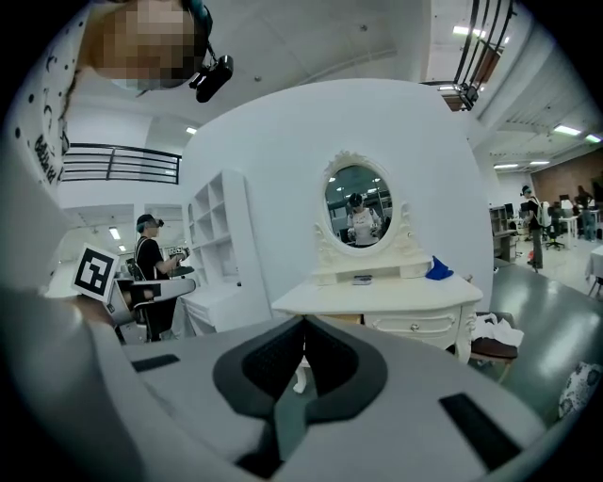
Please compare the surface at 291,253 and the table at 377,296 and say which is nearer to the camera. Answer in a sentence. Weighing the surface at 291,253 against the table at 377,296 for camera distance, the nearer is the table at 377,296.
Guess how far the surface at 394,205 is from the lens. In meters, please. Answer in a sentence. From the viewpoint of this photo, the surface at 394,205 is 0.766 m away.
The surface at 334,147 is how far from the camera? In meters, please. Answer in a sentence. The surface at 334,147 has a depth from the camera of 0.900 m.
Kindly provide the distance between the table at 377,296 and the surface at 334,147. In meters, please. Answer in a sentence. The 3D distance between the table at 377,296 and the surface at 334,147 comes to 0.998 m.
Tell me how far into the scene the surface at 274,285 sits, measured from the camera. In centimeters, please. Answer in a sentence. The distance between the lens and the surface at 274,285 is 131.6 cm.
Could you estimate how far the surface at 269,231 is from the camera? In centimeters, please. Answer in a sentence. The surface at 269,231 appears at a camera distance of 127.0 cm.
